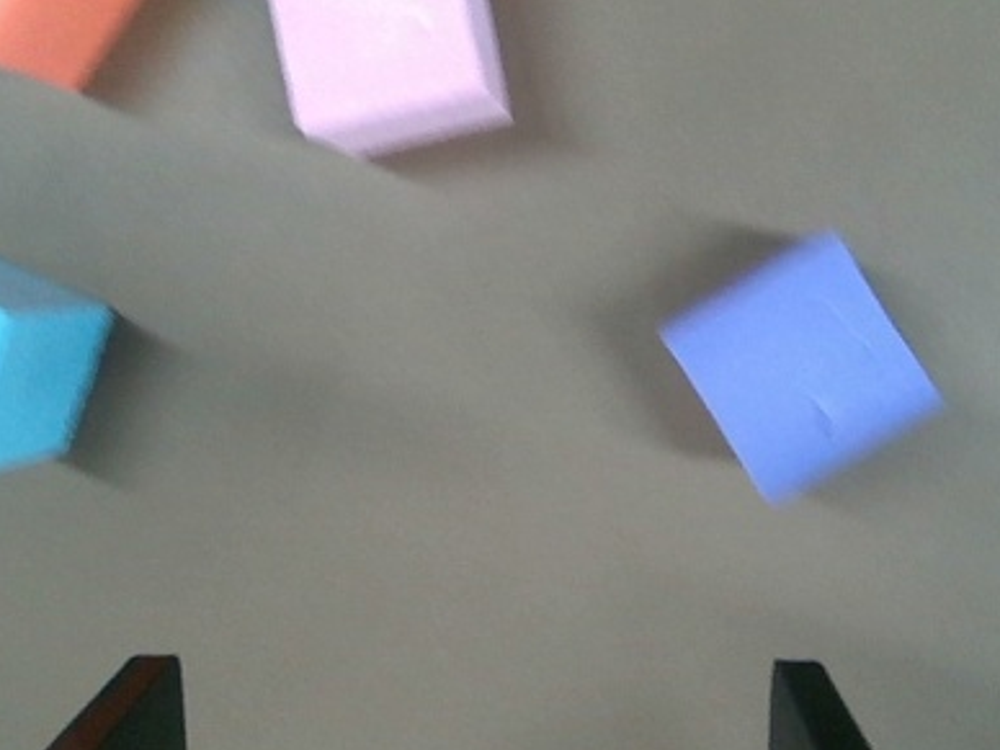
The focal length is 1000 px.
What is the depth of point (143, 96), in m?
0.37
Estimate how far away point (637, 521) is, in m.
0.37
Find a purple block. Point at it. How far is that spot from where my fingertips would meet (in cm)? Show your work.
Where the fingertips would meet: at (476, 715), depth: about 16.4 cm
Purple block: at (807, 380), depth: about 29.6 cm
Ahead = object depth - fingertip depth = 29.6 - 16.4 = 13.2 cm
Right of the fingertips: about 9.0 cm
Down from the fingertips: about -5.0 cm
Straight-line distance = sqrt(ahead^2 + right^2 + down^2) = sqrt(13.2^2 + 9.0^2 + (-5.0)^2) = 16.7 cm
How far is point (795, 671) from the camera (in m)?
0.14
